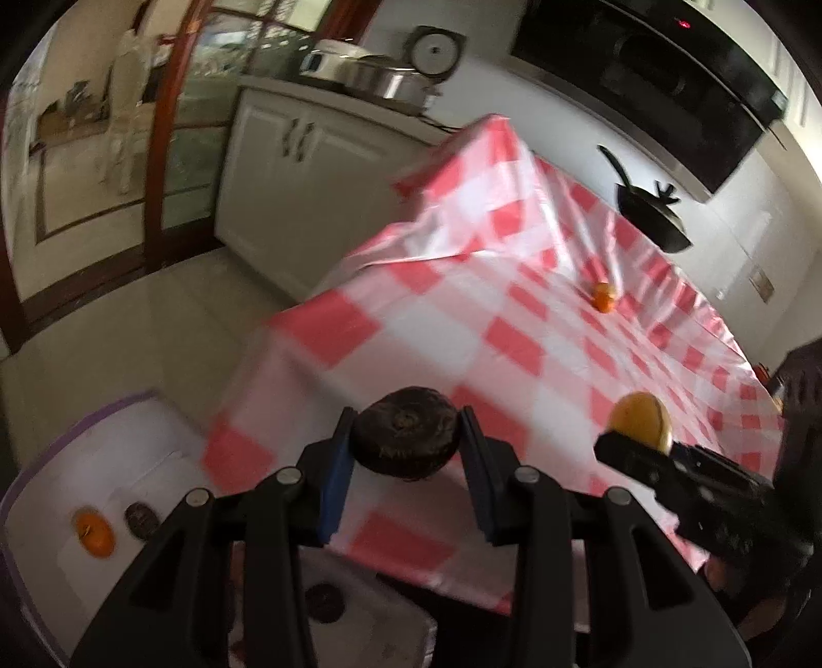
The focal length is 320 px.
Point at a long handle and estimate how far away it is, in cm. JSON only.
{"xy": [609, 156], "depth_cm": 53.9}
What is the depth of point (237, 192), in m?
0.988
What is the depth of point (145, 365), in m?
0.721
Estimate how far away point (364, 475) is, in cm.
14.9
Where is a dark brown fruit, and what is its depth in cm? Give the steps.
Position in the image: (404, 434)
Edges: (351, 431), (456, 434)
Apparent span = √((456 - 351)² + (434 - 431)²) = 105 px
Actual span ≈ 3.6 cm
Distance = focal length × actual span / apparent span = 320 × 3.6 / 105 = 11.0 cm
